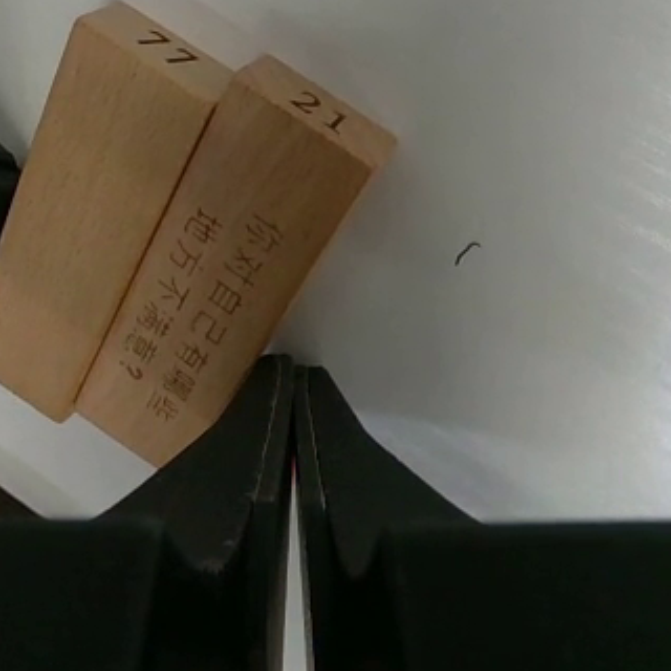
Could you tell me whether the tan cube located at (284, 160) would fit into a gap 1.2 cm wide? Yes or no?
no
